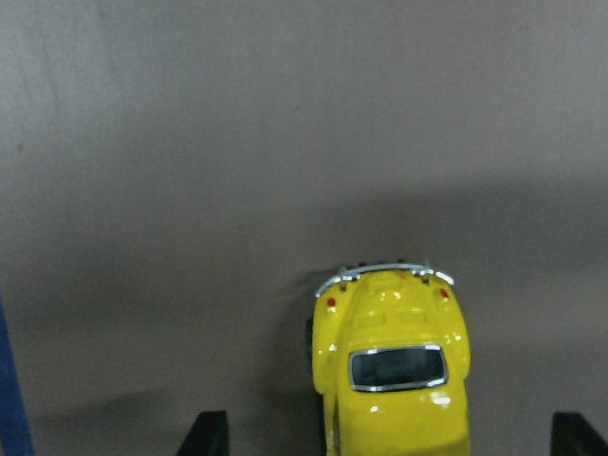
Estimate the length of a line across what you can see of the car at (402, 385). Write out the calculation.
Physical size ≈ 4.3 cm
Endpoints: (313, 385), (464, 385)
Size in pixels = 464 - 313 = 151 px
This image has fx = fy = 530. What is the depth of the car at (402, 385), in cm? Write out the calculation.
Depth = focal length × physical size / size in pixels = 530 × 4.3 / 151 = 15.1 cm
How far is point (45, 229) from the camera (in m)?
0.162
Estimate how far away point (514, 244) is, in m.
0.170
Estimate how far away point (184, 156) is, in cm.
16.0
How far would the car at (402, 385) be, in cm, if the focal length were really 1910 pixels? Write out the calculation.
Depth = focal length × physical size / size in pixels = 1910 × 4.3 / 151 = 54.4 cm
